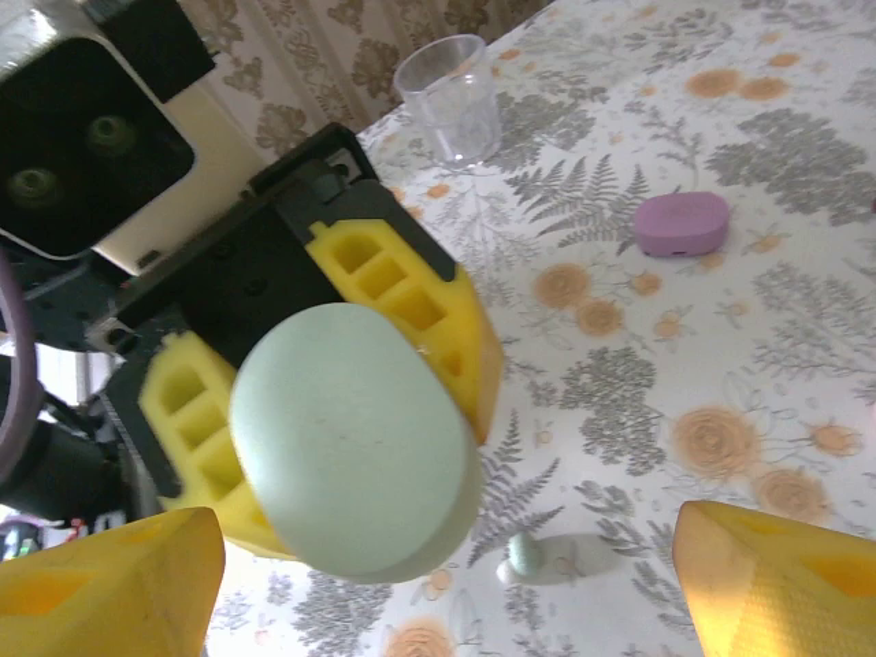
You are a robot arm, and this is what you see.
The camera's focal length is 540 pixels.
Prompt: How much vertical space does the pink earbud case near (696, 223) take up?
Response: around 25 millimeters

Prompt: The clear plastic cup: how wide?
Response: around 76 millimeters

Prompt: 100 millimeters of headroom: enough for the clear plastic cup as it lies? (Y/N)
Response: Y

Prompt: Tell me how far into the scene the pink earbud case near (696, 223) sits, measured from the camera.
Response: around 342 millimeters

